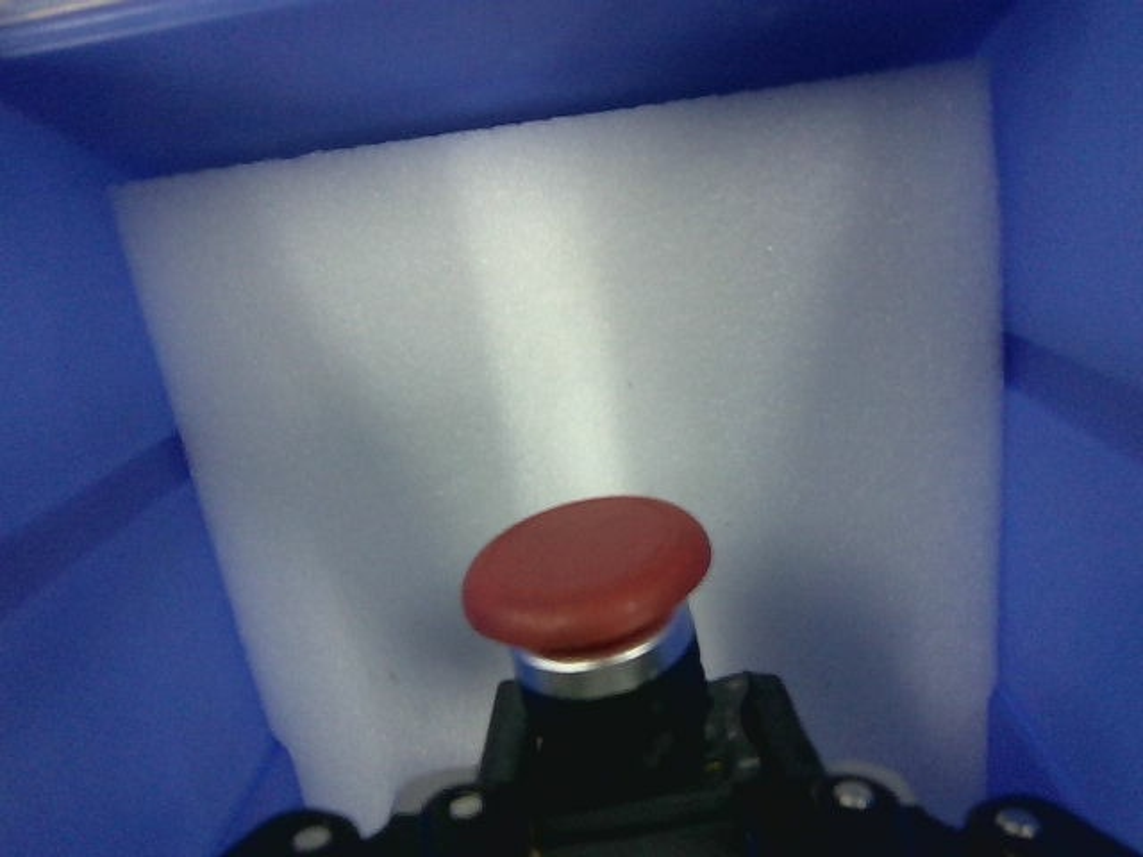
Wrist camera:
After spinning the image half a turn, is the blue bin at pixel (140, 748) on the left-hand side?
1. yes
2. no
2
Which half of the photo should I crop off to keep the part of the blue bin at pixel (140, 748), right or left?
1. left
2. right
2
